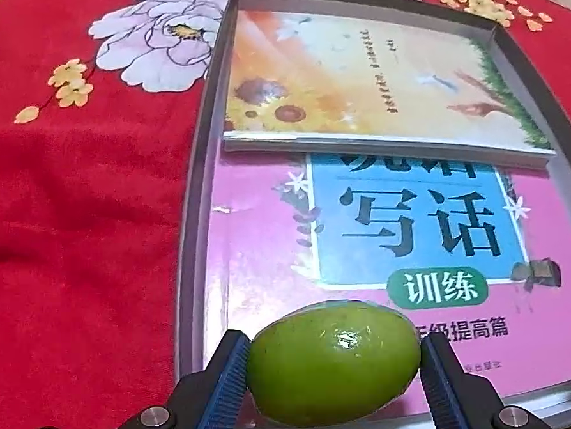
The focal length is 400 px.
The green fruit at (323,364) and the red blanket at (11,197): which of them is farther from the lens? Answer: The red blanket
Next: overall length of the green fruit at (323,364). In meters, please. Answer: Roughly 0.051 meters
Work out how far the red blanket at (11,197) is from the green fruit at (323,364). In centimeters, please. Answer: Roughly 18.4 centimeters
